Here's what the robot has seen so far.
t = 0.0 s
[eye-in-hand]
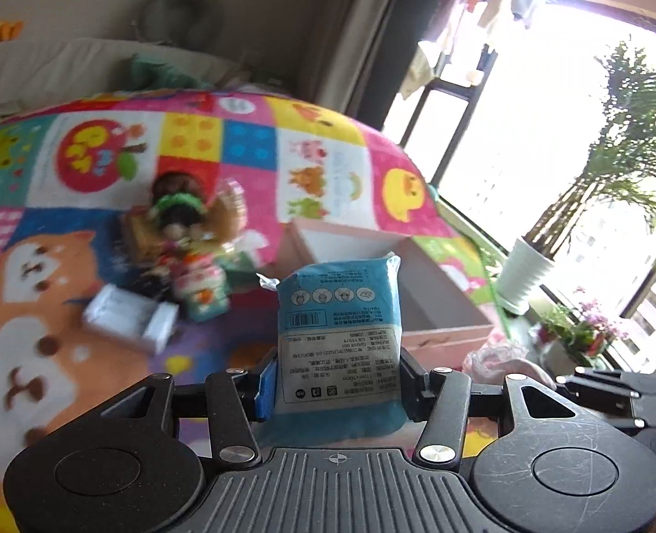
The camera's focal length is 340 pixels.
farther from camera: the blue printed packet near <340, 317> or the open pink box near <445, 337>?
The open pink box.

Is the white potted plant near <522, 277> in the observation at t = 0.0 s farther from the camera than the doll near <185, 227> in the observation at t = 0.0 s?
Yes.

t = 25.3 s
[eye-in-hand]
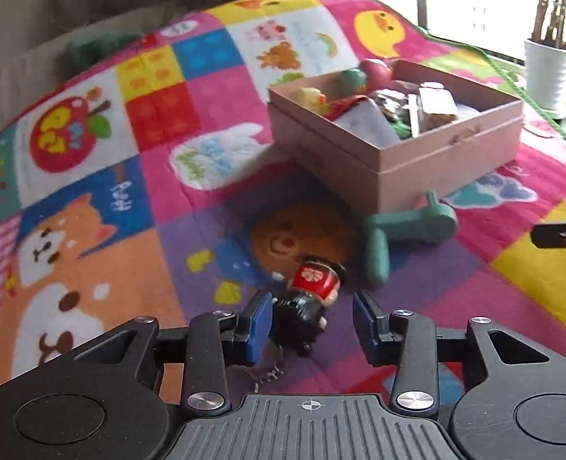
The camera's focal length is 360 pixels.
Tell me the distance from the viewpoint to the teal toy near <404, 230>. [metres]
0.243 m.

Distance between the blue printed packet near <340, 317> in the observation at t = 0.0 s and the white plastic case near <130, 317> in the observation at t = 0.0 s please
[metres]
0.223 m.

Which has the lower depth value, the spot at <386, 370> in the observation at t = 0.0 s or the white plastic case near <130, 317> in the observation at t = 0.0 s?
The spot at <386, 370> in the observation at t = 0.0 s.

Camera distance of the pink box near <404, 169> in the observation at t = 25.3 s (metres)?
0.243 m.

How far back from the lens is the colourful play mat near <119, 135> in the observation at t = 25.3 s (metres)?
0.461 m.

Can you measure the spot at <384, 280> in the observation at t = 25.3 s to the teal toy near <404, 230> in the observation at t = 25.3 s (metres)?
0.045 m.

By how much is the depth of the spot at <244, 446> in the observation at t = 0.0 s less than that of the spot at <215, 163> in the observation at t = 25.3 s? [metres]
0.332 m.

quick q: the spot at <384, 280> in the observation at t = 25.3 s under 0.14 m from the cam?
No.

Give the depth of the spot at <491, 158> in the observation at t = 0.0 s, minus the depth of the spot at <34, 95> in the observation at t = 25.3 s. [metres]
1.547 m.

